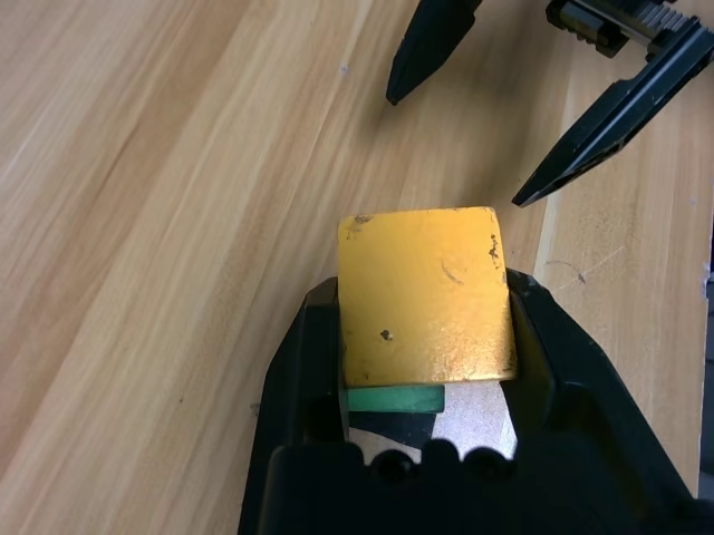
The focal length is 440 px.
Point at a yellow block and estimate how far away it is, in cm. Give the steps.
Position in the image: (425, 311)
Edge pixels: (418, 210), (431, 383)
Apparent span = sqrt((431 - 418)**2 + (383 - 210)**2) = 173 px
Real span ~ 4.3 cm
Depth = focal length * real span / apparent span = 440 * 4.3 / 173 = 10.9 cm
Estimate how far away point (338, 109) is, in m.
0.271
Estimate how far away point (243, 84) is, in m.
0.276
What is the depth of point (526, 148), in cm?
26.2
